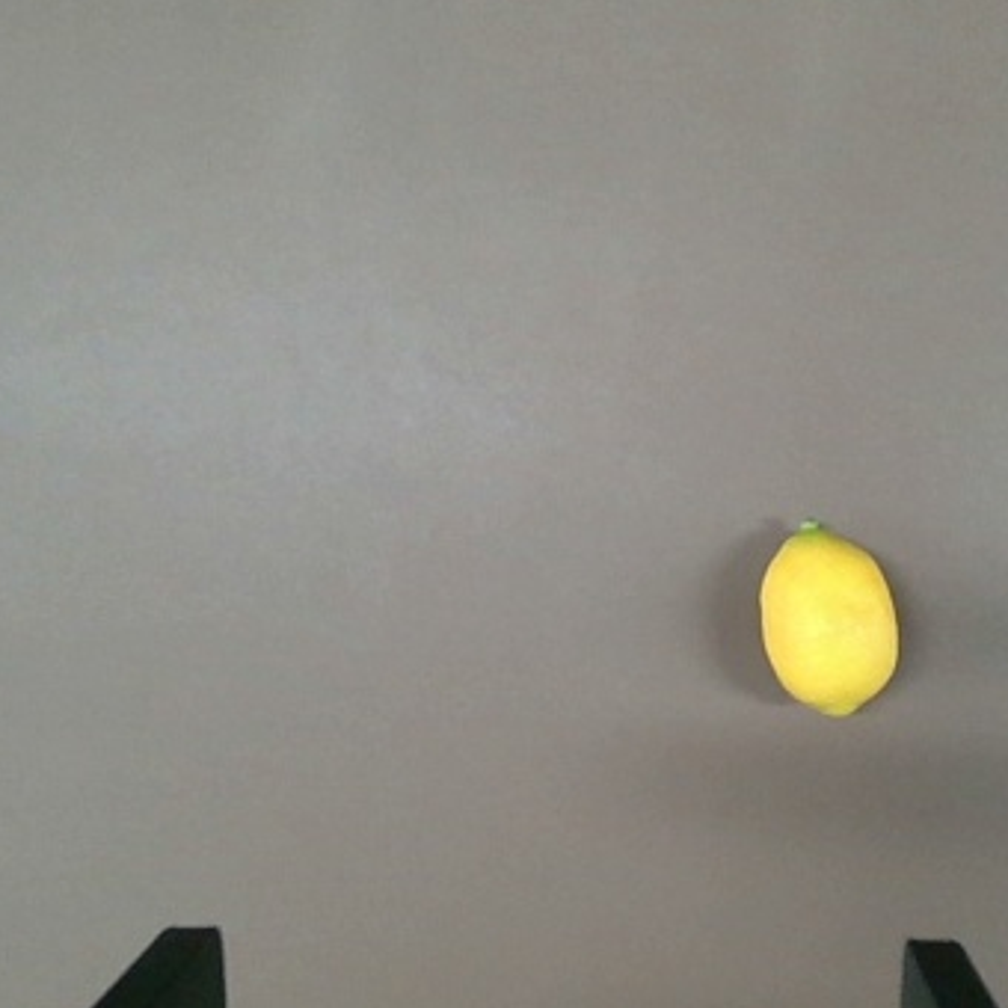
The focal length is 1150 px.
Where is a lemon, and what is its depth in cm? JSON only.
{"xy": [828, 624], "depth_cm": 53.1}
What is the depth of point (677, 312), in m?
0.581
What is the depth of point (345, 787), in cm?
59.3
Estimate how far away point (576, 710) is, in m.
0.591
